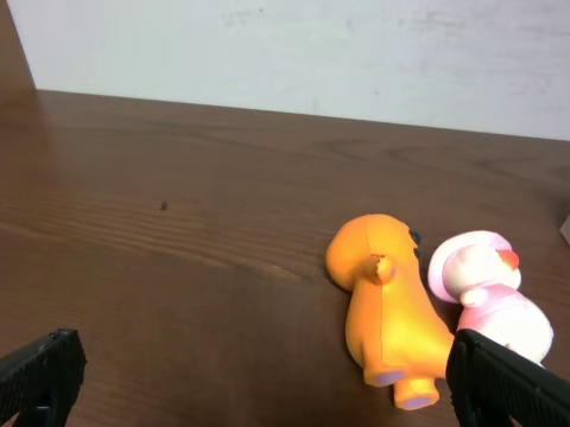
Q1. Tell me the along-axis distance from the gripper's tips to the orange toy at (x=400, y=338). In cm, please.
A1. 9.9 cm

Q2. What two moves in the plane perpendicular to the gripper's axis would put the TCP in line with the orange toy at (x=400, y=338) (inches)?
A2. right: 3.3 in, down: 3.6 in

